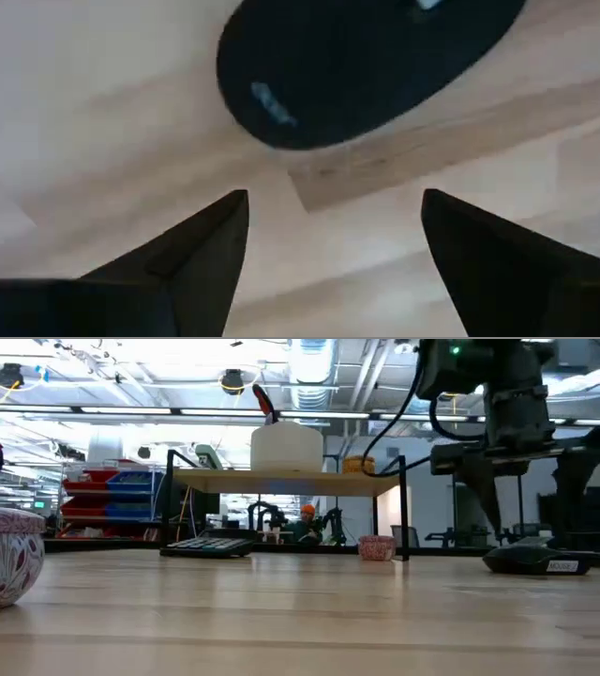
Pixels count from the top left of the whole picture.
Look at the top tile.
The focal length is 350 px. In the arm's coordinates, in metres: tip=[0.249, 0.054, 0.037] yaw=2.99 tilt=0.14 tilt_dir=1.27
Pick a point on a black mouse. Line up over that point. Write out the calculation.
Black mouse: pixel (373, 45)
Spot straight below the gripper: (334, 152)
Offset right in the image ~ 0.010 m
Offset up in the image ~ 0.045 m
Image right, in the arm's axes = (cos(yaw), sin(yaw)) = (cos(2.99), sin(2.99)) = (-0.989, 0.151)
Image up, in the arm's axes = (-sin(yaw), cos(yaw)) = (-0.151, -0.989)
Move = offset right * image right + offset up * image up = 0.010 * (-0.989, 0.151) + 0.045 * (-0.151, -0.989) = (-0.017, -0.043) m
Goal = tip + move = (0.249, 0.054) + (-0.017, -0.043) = (0.232, 0.011) m
Distance to move = sqrt((-0.017)**2 + (-0.043)**2) = 0.046 m
Lined up to begin with (within 0.02 m)? 0.046 >= 0.02, so no
